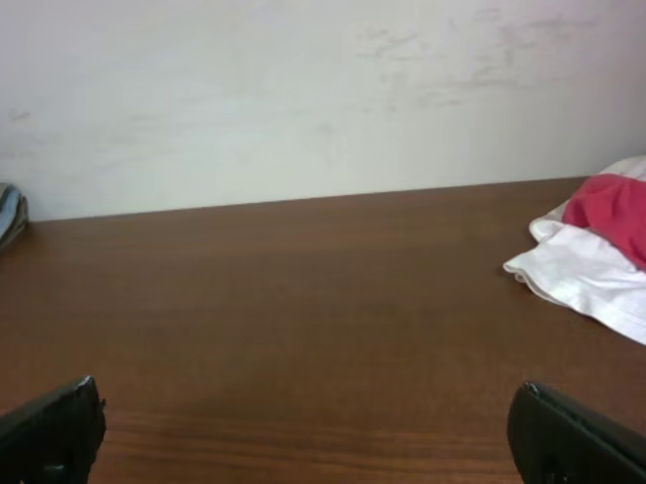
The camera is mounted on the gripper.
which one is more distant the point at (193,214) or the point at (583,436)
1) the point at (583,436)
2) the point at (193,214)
2
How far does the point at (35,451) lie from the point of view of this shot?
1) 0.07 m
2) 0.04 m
1
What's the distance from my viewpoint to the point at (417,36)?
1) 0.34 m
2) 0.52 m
2
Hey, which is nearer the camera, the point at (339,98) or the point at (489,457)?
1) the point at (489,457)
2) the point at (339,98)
1
